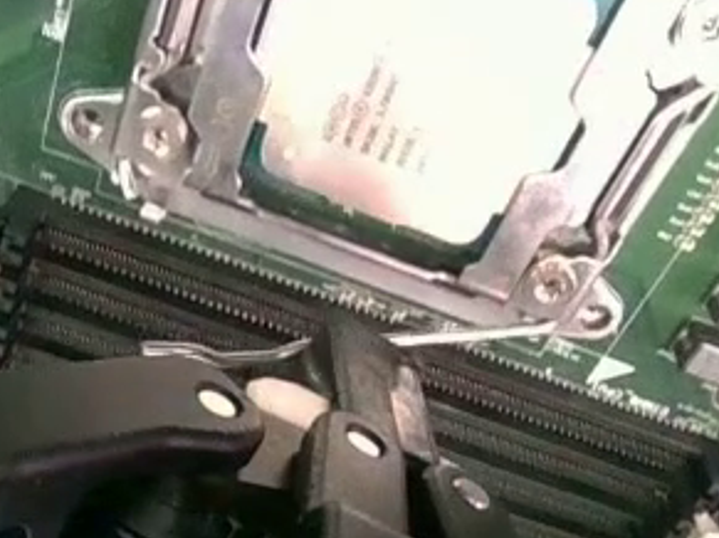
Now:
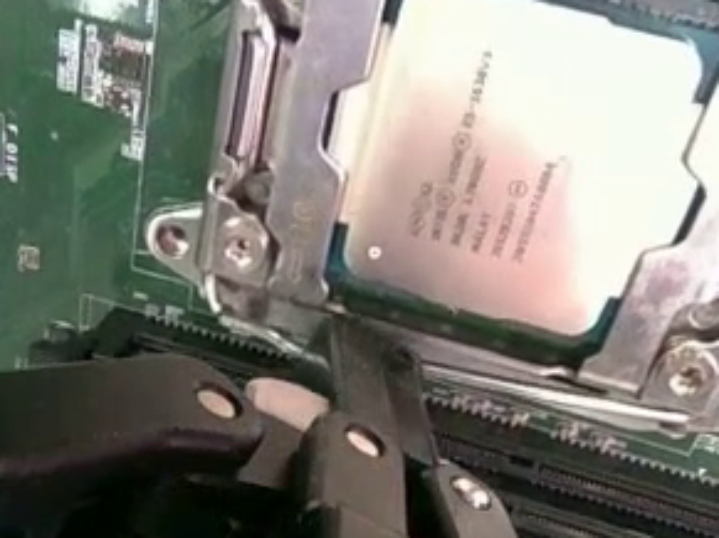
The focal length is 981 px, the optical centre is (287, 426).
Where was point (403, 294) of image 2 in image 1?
[307, 194]
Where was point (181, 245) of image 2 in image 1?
[94, 129]
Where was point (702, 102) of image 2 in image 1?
[593, 45]
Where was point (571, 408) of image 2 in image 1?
[446, 309]
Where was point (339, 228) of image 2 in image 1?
[258, 127]
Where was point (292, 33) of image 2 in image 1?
out of view
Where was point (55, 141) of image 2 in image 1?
out of view
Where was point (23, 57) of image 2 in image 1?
out of view
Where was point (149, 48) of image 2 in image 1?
out of view
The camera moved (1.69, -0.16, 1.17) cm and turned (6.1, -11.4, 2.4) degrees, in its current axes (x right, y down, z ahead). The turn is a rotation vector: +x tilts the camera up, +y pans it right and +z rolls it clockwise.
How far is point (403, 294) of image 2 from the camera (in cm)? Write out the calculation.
Same point in image 1: (307, 194)
Lens distortion: small
Without the rotation = (307, 194) rotated by (-6.1, 11.4, -2.4) degrees = (496, 293)
Shift in x = 496 - 403 = 93 px
Pixels from centre = 496 - 287 = 209 px
Depth = (focal length * move right - pixels from centre * move ahead) / shift = (981 * 1.69 - 209 * 1.17) / 93 = (1657.89 - 244.53) / 93 = 1413.36 / 93 = 15.2 cm
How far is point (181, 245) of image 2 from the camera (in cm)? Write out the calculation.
Same point in image 1: (94, 129)
Lens distortion: small
Without the rotation = (94, 129) rotated by (-6.1, 11.4, -2.4) degrees = (285, 249)
Shift in x = 285 - 181 = 104 px
Pixels from centre = 285 - 287 = -2 px
Depth = (focal length * move right - pixels from centre * move ahead) / shift = (981 * 1.69 - (-2) * 1.17) / 104 = (1657.89 - (-2.34)) / 104 = 1660.23 / 104 = 16.0 cm
